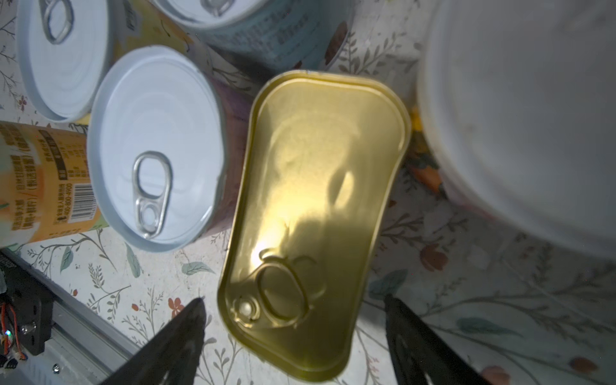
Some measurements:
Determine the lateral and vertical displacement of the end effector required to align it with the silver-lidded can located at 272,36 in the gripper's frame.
left: 0.8 cm / up: 9.8 cm
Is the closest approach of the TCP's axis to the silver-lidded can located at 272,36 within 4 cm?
nope
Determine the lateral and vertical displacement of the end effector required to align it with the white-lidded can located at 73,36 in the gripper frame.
left: 10.2 cm / up: 10.1 cm
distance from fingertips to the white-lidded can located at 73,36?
15.5 cm
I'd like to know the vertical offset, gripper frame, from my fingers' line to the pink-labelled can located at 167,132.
up: 6.8 cm
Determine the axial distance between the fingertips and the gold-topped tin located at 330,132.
1.2 cm
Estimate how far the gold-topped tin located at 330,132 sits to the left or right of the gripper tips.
right: 1.3 cm
